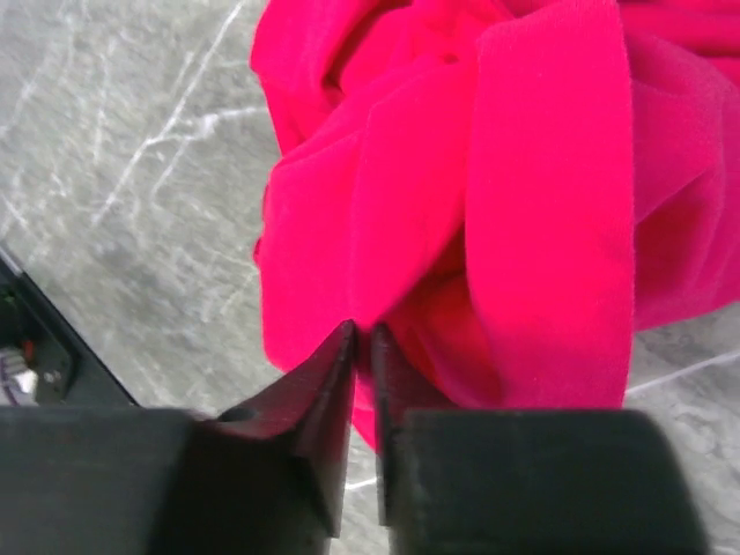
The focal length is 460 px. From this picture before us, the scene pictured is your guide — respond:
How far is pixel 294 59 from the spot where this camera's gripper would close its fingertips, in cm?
12.7

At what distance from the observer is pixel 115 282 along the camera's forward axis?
38.7 cm

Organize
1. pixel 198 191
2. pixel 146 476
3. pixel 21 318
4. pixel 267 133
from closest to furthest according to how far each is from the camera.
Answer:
1. pixel 146 476
2. pixel 267 133
3. pixel 198 191
4. pixel 21 318

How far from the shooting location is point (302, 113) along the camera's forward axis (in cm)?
21.4

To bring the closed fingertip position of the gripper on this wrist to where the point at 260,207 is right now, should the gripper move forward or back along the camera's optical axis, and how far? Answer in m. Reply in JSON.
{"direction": "forward", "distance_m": 0.143}

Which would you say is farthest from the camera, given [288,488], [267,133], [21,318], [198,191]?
[21,318]

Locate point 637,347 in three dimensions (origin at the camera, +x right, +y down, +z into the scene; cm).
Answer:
(11.7, 3.3, 20.4)

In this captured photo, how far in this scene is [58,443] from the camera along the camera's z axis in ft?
0.106

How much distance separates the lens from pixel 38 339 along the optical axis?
1.489 feet

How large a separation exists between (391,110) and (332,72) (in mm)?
76

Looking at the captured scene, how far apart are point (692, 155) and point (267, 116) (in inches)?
8.97

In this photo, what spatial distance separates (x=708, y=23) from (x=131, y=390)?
1.526 ft

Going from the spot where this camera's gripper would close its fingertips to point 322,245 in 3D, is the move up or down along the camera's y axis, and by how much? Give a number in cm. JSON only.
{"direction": "up", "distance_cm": 2.8}

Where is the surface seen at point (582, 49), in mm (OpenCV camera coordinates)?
(48, -53, 106)

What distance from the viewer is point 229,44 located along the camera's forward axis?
0.915 feet

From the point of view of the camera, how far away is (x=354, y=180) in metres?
0.139

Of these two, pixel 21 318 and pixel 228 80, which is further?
pixel 21 318

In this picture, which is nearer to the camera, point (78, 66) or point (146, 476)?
point (146, 476)

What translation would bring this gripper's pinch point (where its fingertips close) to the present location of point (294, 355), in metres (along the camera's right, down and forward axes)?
(-0.027, 0.013, 0.026)

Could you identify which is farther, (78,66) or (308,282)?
(78,66)

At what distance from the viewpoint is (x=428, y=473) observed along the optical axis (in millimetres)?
31

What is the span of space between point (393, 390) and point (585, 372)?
0.181 ft

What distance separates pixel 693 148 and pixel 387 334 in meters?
0.094

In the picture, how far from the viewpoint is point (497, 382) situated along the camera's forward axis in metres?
0.130

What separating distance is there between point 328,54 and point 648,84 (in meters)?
0.119

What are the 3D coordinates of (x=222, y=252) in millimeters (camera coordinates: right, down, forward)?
(-109, -16, 317)

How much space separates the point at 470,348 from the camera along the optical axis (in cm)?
13.6
